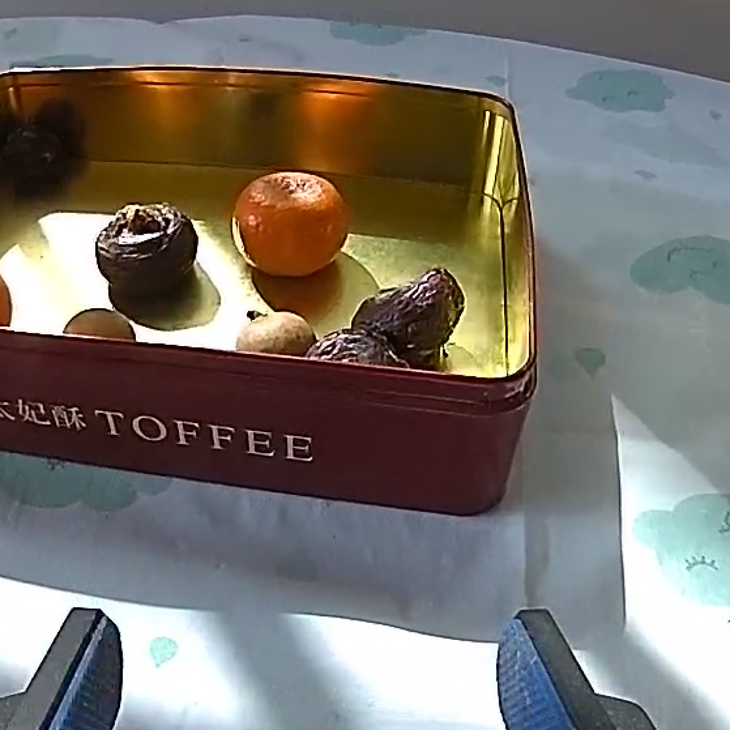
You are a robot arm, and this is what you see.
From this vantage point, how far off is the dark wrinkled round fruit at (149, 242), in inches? 10.8 in
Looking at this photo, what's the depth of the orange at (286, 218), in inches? 11.0 in
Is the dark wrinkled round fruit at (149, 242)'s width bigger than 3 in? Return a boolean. False
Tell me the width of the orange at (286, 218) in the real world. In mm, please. 41 mm
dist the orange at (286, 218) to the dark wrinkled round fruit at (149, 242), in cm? 4.9 cm
